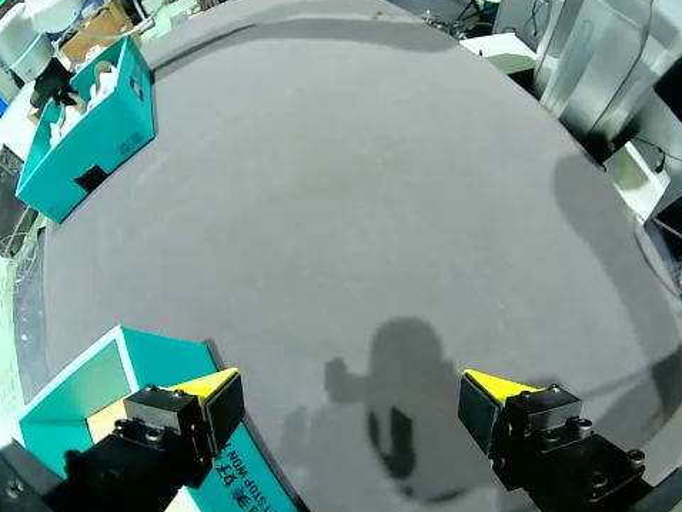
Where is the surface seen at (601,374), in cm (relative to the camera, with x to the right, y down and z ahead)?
(31.5, 14.3, 24.3)

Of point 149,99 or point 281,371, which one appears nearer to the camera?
point 281,371

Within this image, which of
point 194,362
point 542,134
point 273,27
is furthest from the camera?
point 273,27

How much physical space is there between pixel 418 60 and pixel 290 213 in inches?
14.38

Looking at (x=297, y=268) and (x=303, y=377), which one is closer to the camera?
(x=303, y=377)

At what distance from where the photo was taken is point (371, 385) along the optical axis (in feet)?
0.928

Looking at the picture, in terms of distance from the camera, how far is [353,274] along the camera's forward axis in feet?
1.068

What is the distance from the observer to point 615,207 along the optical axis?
310mm

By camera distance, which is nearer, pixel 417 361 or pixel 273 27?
pixel 417 361

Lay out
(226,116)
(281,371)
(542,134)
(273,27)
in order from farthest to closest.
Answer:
(273,27) → (226,116) → (542,134) → (281,371)

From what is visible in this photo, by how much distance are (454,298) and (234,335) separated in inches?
9.63

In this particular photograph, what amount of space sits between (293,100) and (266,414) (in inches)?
17.38

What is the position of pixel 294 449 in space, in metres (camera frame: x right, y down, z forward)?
(-0.053, 0.202, 0.267)

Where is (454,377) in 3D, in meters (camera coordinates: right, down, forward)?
(0.114, 0.124, 0.275)

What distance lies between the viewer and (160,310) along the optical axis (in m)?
0.338

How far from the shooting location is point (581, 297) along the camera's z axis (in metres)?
0.280

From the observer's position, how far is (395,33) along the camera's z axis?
19.09 inches

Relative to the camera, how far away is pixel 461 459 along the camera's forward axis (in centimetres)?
24.2

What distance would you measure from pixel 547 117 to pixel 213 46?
735 mm

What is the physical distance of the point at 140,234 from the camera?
1.257ft

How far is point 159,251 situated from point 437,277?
36.4 centimetres

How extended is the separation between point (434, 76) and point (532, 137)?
0.627 ft

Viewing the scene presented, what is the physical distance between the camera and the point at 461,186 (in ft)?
1.141
